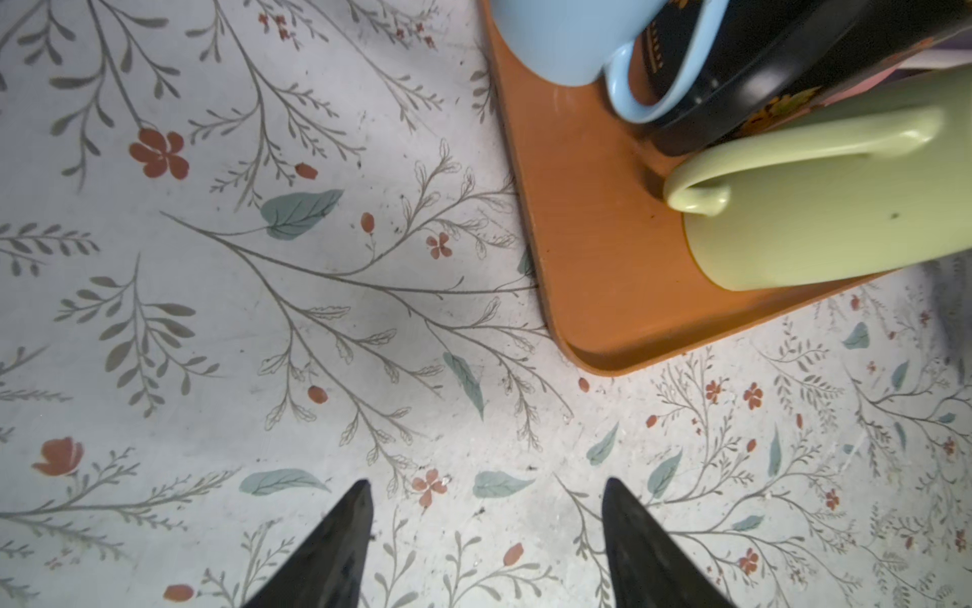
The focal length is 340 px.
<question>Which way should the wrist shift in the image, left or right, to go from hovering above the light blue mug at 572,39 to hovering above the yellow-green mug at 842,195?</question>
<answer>Right</answer>
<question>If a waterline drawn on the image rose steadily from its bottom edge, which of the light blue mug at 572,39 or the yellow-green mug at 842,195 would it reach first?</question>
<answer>The yellow-green mug</answer>
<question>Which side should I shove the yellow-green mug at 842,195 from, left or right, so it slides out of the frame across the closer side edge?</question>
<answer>Left</answer>
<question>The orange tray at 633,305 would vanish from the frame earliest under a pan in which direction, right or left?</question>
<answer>Left</answer>
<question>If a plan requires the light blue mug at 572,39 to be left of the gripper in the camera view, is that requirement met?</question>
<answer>No</answer>
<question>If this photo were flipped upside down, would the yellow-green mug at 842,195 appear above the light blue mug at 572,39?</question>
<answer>Yes</answer>
